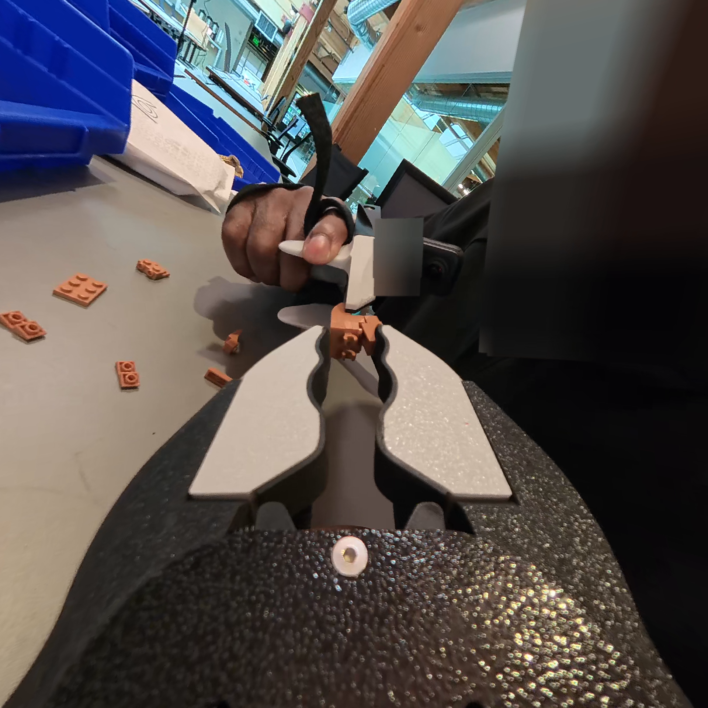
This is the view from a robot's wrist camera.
Operator: What distance is the point at (146, 144) from the camera at?
Robot: 13 inches.
Operator: From the camera, how far is the point at (205, 281)?
Robot: 11 inches.
Operator: i need the depth for the point at (146, 101)
Robot: 14 inches.
